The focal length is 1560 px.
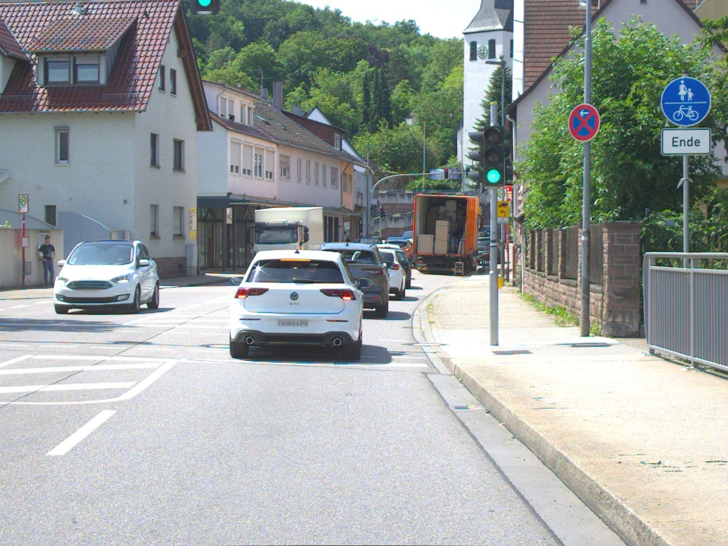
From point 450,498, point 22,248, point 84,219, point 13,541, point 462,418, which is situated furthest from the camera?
point 84,219

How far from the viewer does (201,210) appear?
69138 millimetres

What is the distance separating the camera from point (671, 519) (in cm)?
818

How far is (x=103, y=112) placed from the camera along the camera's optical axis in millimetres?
62117

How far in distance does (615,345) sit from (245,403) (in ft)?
29.6

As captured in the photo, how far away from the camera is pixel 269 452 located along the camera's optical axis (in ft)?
38.0

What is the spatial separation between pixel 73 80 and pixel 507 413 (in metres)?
50.9

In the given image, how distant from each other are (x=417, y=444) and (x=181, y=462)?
2105mm

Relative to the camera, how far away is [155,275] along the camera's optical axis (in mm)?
34096

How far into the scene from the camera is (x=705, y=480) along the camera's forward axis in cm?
946

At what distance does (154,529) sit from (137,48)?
57.3 m

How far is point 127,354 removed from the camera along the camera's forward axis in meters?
20.8

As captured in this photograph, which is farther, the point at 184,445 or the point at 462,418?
the point at 462,418

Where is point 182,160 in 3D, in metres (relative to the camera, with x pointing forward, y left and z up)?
(66.17, 7.71, 4.73)

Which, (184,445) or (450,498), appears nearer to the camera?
(450,498)

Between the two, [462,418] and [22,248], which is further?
[22,248]

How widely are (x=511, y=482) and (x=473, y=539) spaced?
206 centimetres

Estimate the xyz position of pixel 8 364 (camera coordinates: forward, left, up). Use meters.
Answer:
(18.97, 4.34, -1.11)

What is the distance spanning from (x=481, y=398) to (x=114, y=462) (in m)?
6.28

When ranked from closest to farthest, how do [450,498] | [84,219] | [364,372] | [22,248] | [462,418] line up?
[450,498]
[462,418]
[364,372]
[22,248]
[84,219]

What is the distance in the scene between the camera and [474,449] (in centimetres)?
1206

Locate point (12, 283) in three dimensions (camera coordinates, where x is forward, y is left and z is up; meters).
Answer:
(49.19, 11.14, -0.34)

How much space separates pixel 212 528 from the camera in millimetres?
8402
